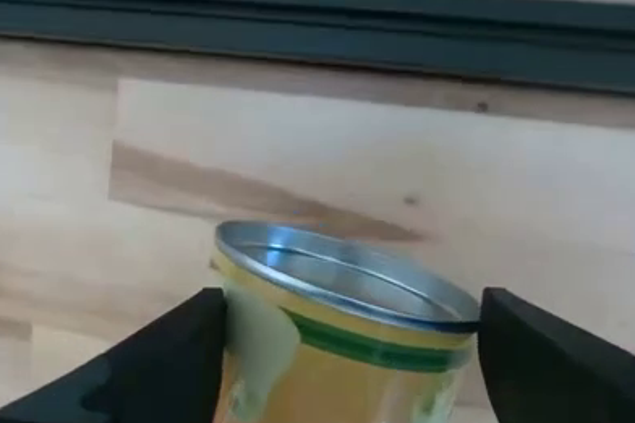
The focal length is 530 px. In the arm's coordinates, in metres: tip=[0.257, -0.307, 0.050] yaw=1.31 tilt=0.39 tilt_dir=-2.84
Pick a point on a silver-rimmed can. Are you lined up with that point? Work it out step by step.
Silver-rimmed can: pixel (332, 375)
Going straight down, the gripper lands at: (352, 313)
Offset right in the image: about -0.003 m
Offset up in the image: about -0.009 m
Image right, in the arm's axes = (cos(yaw), sin(yaw)) = (cos(1.31), sin(1.31)) = (0.258, 0.966)
Image up, in the arm's axes = (-sin(yaw), cos(yaw)) = (-0.966, 0.258)
Move = offset right * image right + offset up * image up = -0.003 * (0.258, 0.966) + (-0.009) * (-0.966, 0.258) = (0.008, -0.005) m
Target = tip + move = (0.257, -0.307) + (0.008, -0.005) = (0.265, -0.312) m
Distance to move = sqrt(0.008^2 + (-0.005)^2) = 0.009 m
Lined up (within 0.02 m)? 0.009 < 0.02, so yes
